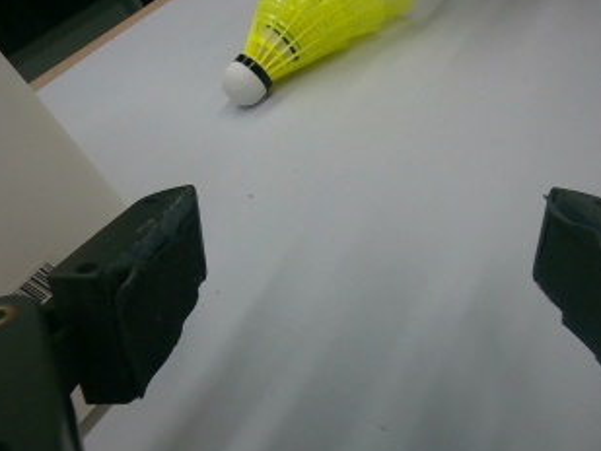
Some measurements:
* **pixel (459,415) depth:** 120 mm.
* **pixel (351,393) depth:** 135 mm.
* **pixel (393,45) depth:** 273 mm.
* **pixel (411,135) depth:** 209 mm.
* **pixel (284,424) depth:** 136 mm.
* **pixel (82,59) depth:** 456 mm.
